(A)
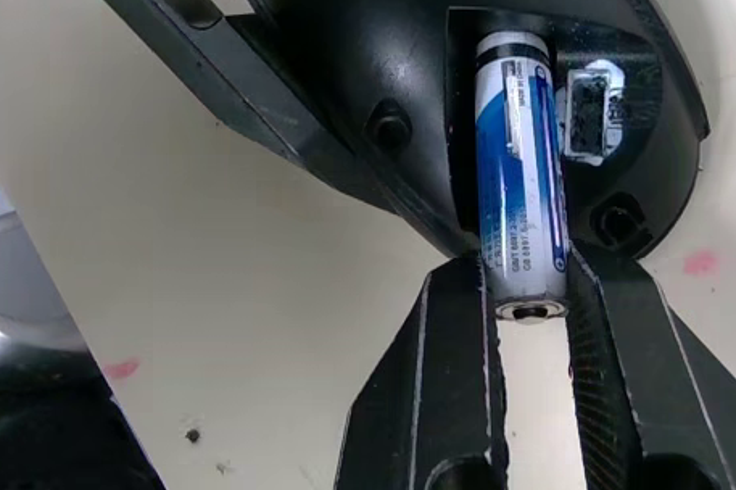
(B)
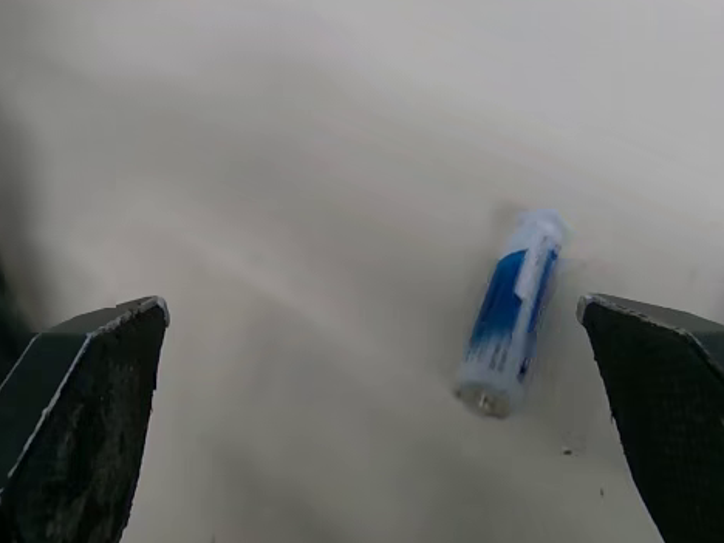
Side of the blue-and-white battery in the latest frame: right.
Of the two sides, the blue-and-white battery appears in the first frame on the right.
